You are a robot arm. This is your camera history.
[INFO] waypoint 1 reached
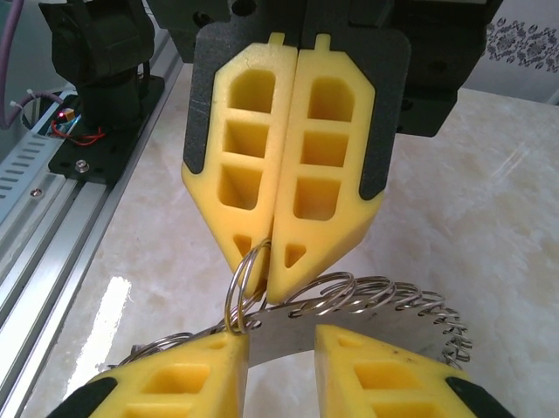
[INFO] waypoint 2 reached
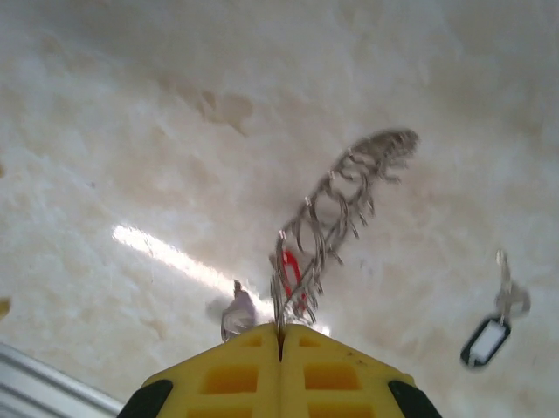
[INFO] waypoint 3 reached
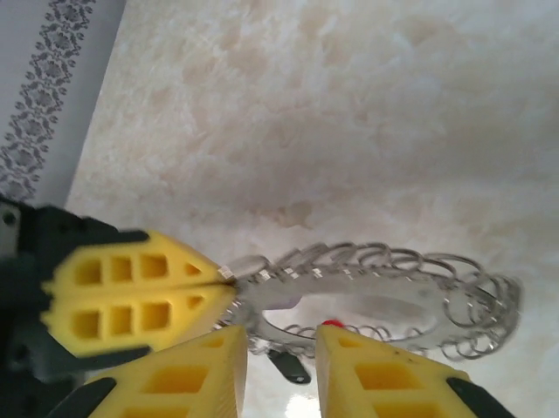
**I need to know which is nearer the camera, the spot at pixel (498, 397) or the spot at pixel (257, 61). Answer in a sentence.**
Of the spot at pixel (498, 397) and the spot at pixel (257, 61), the camera is closer to the spot at pixel (498, 397).

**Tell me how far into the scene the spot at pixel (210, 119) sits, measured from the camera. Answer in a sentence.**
From the lens, the spot at pixel (210, 119) is about 44.1 cm away.

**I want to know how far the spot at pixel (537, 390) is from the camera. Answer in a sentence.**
In this image, the depth of the spot at pixel (537, 390) is roughly 20.2 cm.

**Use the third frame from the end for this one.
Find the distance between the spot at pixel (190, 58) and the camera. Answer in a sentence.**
From the lens, the spot at pixel (190, 58) is about 12.5 cm away.

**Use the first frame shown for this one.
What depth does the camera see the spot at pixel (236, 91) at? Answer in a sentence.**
The distance between the lens and the spot at pixel (236, 91) is 8.5 cm.

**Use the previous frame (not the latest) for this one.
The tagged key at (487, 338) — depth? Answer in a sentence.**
From the lens, the tagged key at (487, 338) is about 26.7 cm away.

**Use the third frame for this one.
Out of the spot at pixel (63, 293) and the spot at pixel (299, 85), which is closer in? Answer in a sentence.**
The spot at pixel (63, 293) and the spot at pixel (299, 85) differ in depth, and the closer of them is the spot at pixel (63, 293).

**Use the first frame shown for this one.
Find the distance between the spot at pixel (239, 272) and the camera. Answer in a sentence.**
In camera coordinates, the spot at pixel (239, 272) has a depth of 8.3 cm.

